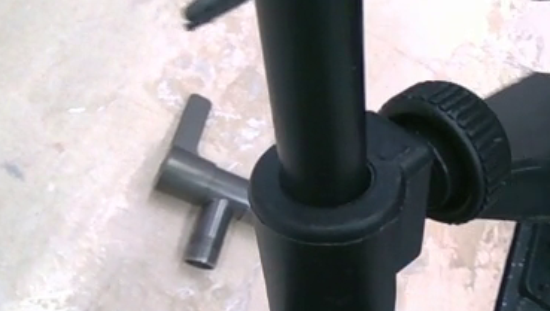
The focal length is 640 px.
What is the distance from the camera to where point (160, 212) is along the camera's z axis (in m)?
0.407

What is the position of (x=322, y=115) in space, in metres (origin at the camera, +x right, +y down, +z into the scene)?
(0.005, -0.004, 0.066)

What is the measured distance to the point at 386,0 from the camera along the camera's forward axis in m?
0.553

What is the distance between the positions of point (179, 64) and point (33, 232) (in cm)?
14.6

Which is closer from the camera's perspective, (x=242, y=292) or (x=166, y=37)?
(x=242, y=292)

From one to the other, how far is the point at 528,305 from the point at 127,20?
0.359m

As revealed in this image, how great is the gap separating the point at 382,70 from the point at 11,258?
0.990ft

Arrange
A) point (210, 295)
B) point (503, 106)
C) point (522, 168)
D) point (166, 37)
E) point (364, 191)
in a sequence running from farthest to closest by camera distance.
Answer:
point (166, 37) → point (210, 295) → point (503, 106) → point (522, 168) → point (364, 191)

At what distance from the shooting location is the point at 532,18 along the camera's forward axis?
2.043ft

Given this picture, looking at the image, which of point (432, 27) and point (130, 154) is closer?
point (130, 154)

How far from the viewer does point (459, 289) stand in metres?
0.464

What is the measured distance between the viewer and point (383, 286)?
0.081 m

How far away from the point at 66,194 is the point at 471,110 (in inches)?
13.29

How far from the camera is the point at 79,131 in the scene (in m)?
0.410

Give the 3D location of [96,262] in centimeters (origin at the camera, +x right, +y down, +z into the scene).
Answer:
(-10.0, 6.2, 38.1)

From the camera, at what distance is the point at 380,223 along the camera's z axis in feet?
0.236

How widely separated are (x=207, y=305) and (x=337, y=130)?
342mm

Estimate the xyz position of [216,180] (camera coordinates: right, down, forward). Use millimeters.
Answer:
(-34, 16, 401)

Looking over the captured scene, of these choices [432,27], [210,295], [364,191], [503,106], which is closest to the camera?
[364,191]

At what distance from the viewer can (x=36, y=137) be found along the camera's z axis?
39.9 centimetres

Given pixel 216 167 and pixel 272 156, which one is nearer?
pixel 272 156

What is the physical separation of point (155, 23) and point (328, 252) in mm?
408

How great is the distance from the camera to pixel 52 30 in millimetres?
431
